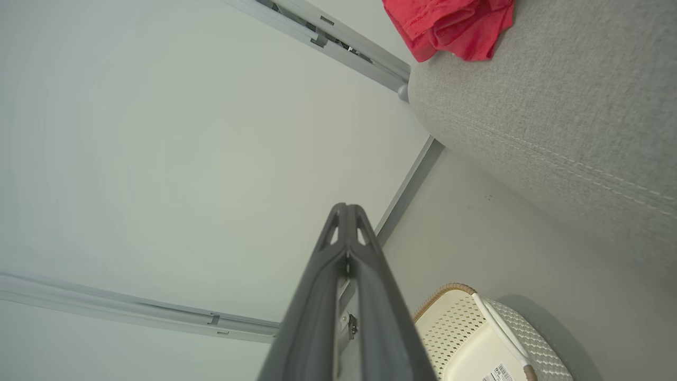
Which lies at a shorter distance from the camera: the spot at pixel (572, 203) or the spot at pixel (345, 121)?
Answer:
The spot at pixel (572, 203).
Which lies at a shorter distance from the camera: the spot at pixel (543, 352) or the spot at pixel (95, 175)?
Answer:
The spot at pixel (543, 352).
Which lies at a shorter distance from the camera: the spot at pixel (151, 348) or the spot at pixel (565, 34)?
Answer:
The spot at pixel (565, 34).
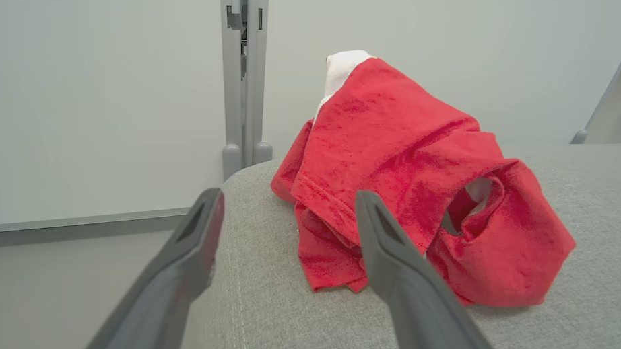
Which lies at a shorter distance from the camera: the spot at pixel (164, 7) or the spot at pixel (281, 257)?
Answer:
The spot at pixel (281, 257).
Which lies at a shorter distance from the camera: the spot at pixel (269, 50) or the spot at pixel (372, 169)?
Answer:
The spot at pixel (372, 169).
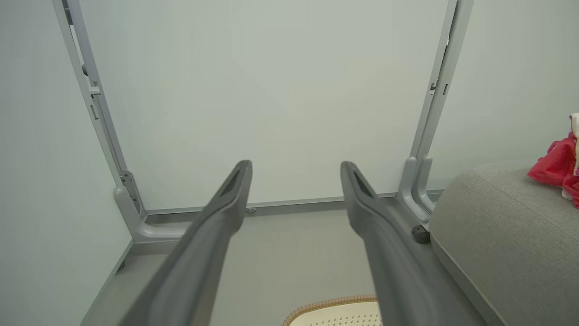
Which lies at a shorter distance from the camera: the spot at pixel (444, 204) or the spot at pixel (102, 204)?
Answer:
The spot at pixel (102, 204).
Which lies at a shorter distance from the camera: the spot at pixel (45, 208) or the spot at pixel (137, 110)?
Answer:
The spot at pixel (45, 208).
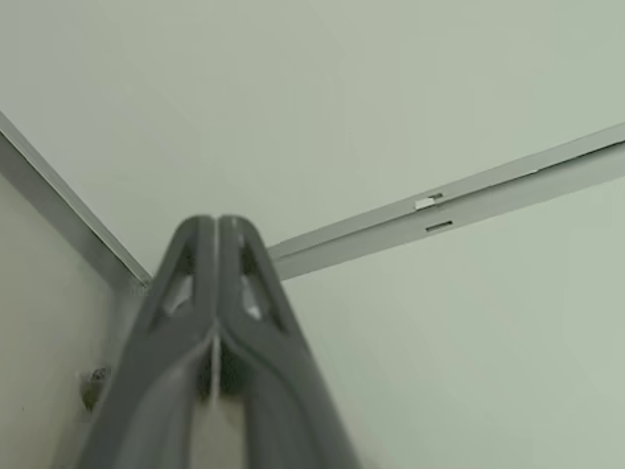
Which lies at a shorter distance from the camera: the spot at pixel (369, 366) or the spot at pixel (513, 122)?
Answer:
The spot at pixel (513, 122).
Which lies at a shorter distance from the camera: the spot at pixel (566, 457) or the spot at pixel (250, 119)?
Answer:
The spot at pixel (250, 119).
